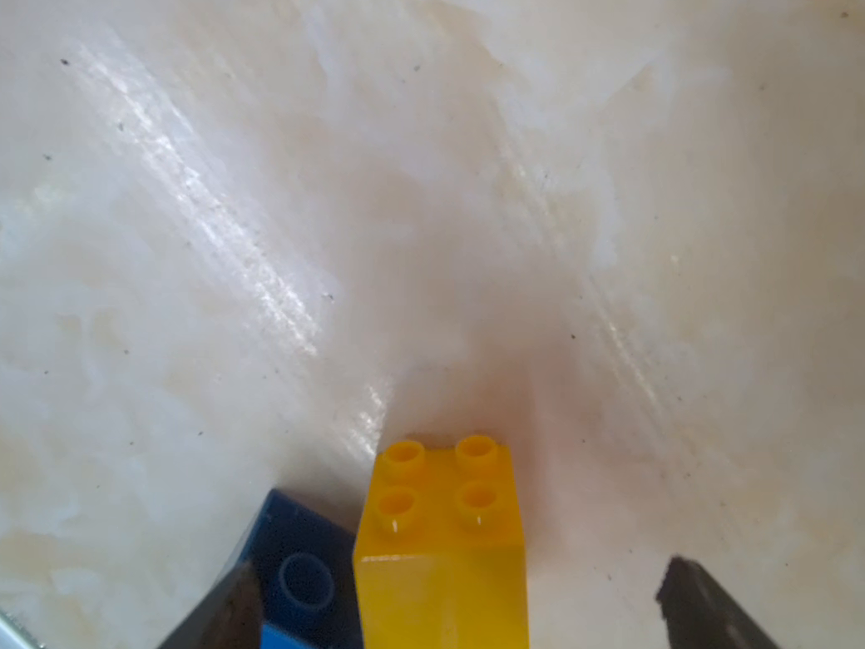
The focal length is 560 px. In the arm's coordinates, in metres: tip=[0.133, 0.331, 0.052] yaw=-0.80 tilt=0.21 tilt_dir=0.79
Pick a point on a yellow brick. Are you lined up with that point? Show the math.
Yellow brick: at (440, 546)
Spot straight below the gripper: (456, 561)
Offset right in the picture ≈ -0.002 m
Offset up in the picture ≈ 0.002 m
Picture right, in the arm's axes = (cos(yaw), sin(yaw)) = (cos(-0.80), sin(-0.80)) = (0.697, -0.717)
Picture up, in the arm's axes = (-sin(yaw), cos(yaw)) = (0.717, 0.697)
Move = offset right × picture right + offset up × picture up = -0.002 × (0.697, -0.717) + 0.002 × (0.717, 0.697) = (0.000, 0.003) m
Target = tip + move = (0.133, 0.331) + (0.000, 0.003) = (0.133, 0.334) m
Distance to move = √(0.000² + 0.003²) = 0.003 m
Lined up (within 0.02 m)? 0.003 < 0.02, so yes
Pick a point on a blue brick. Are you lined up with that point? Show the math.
Blue brick: at (296, 546)
Spot straight below the gripper: (456, 561)
Offset right in the picture ≈ -0.036 m
Offset up in the picture ≈ -0.015 m (measured in the arm's xy plane; from this camera angle, the point appears above the landing spot)
Picture right, in the arm's axes = (cos(yaw), sin(yaw)) = (cos(-0.80), sin(-0.80)) = (0.697, -0.717)
Picture up, in the arm's axes = (-sin(yaw), cos(yaw)) = (0.717, 0.697)
Move = offset right × picture right + offset up × picture up = -0.036 × (0.697, -0.717) + (-0.015) × (0.717, 0.697) = (-0.036, 0.015) m
Target = tip + move = (0.133, 0.331) + (-0.036, 0.015) = (0.097, 0.346) m
Distance to move = √((-0.036)² + 0.015²) = 0.039 m
Lined up (within 0.02 m)? 0.039 ≥ 0.02, so no
